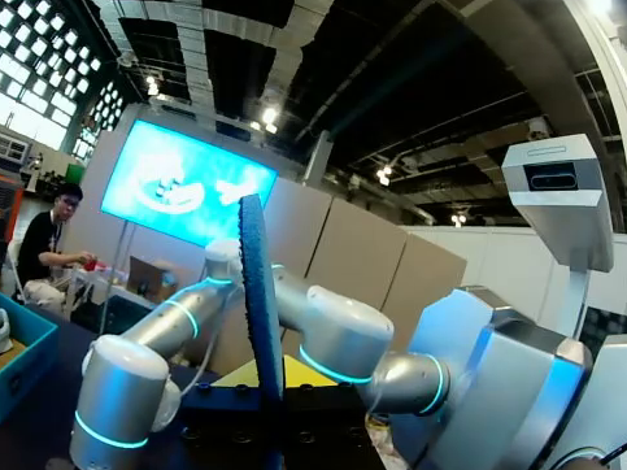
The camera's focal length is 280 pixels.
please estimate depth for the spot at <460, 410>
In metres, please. 0.34 m from the camera.
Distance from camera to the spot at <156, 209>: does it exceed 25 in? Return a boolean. True
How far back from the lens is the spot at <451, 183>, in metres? It's 6.63 m away.
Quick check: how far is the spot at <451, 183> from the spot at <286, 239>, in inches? Around 241 in, point to point.
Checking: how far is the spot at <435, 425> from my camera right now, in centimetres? About 39 cm.
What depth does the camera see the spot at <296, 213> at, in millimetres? Somewhere near 2176 mm.
